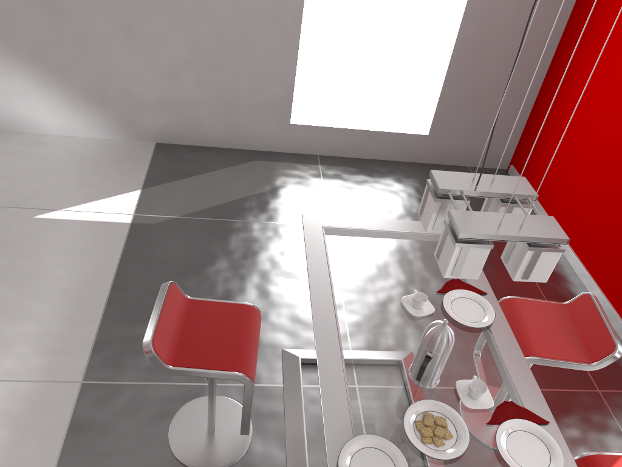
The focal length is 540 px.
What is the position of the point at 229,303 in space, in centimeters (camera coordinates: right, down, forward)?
(-36, 31, 242)

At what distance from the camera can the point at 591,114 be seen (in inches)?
162

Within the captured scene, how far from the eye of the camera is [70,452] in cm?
254

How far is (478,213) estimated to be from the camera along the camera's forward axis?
4.70 ft

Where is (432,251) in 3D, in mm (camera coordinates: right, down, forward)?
(559, 83, 2486)

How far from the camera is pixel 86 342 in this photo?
120 inches

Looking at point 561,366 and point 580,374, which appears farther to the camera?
point 580,374

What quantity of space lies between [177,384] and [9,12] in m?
3.20

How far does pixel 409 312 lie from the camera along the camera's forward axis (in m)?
2.15

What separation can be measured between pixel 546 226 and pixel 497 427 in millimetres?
745

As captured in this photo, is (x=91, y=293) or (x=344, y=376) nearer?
(x=344, y=376)

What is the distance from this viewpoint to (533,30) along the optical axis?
450cm

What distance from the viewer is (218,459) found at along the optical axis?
8.53 feet

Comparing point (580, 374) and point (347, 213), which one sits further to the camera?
point (347, 213)

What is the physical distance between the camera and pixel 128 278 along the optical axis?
3.49m

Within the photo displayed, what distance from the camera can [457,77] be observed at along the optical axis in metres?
4.72

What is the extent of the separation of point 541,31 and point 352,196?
209cm

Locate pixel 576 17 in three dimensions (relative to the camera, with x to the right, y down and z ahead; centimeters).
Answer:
(215, -175, 437)

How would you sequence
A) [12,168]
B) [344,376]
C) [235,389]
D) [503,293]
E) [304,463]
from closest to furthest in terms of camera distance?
[344,376] < [304,463] < [235,389] < [503,293] < [12,168]

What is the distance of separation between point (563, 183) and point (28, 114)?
14.9ft

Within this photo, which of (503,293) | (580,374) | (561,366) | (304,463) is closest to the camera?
(561,366)

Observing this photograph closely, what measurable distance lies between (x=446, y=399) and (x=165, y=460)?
4.81 ft

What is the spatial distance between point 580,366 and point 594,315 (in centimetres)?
28
